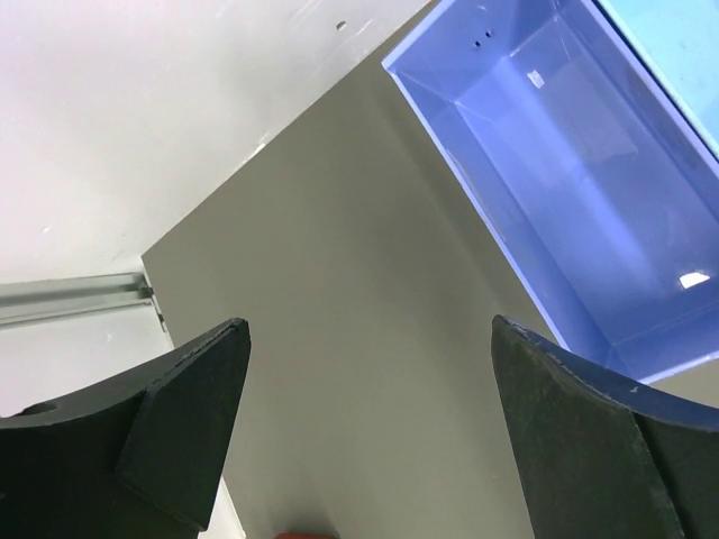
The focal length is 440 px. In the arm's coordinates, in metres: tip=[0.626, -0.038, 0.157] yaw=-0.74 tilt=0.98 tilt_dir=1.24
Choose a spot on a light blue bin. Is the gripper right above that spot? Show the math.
Light blue bin: at (590, 180)
Where the gripper would land: (480, 300)
Gap right in the picture ≈ 0.058 m
Gap up in the picture ≈ 0.064 m
Picture right, in the arm's axes = (cos(yaw), sin(yaw)) = (cos(-0.74), sin(-0.74)) = (0.738, -0.674)
Picture up, in the arm's axes = (-sin(yaw), cos(yaw)) = (0.674, 0.738)
Move = gap right × picture right + gap up × picture up = 0.058 × (0.738, -0.674) + 0.064 × (0.674, 0.738) = (0.086, 0.008) m
Target = tip + move = (0.626, -0.038) + (0.086, 0.008) = (0.712, -0.030) m
Distance to move = √(0.086² + 0.008²) = 0.086 m
Lined up (within 0.02 m)? 0.086 ≥ 0.02, so no
